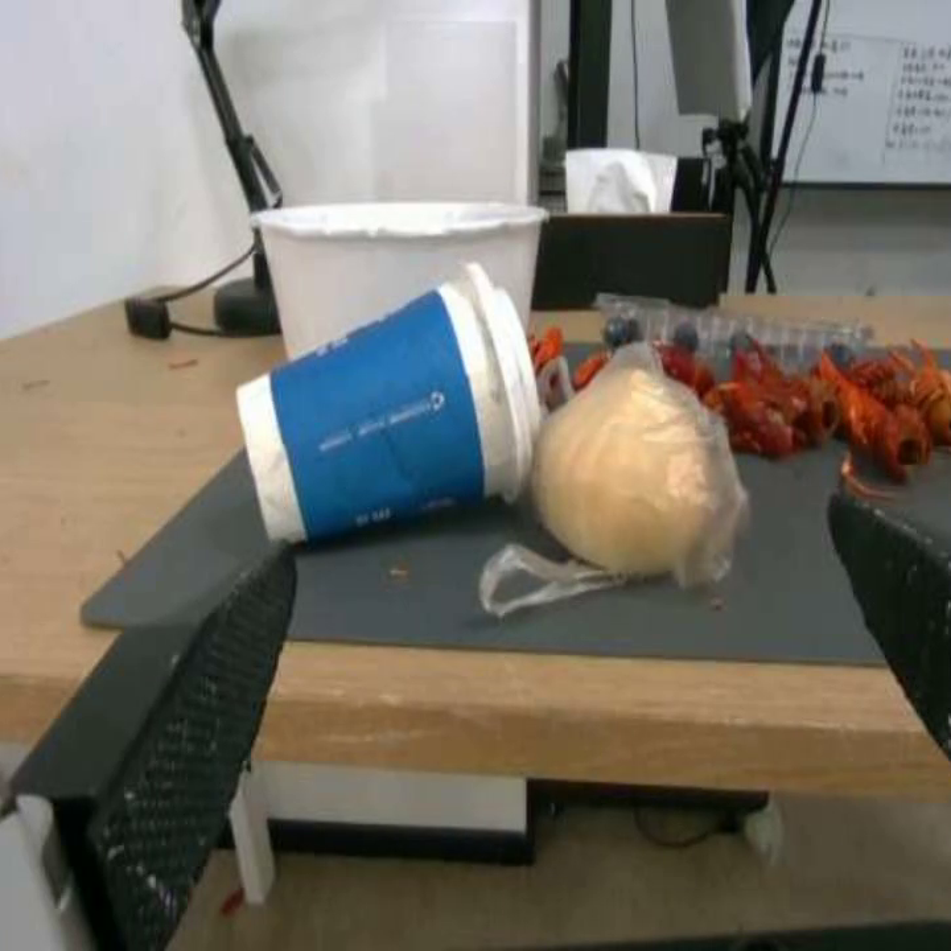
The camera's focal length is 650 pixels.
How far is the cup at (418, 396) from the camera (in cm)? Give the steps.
Actual size ≈ 12.4 cm
Edges: (245, 432), (532, 373)
Apparent size = sqrt((532 - 245)^2 + (432 - 373)^2) = 293 px
Depth = focal length * actual size / apparent size = 650 * 12.4 / 293 = 27.5 cm
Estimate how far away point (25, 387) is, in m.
0.501
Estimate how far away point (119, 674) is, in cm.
8.1
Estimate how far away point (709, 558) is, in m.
0.250
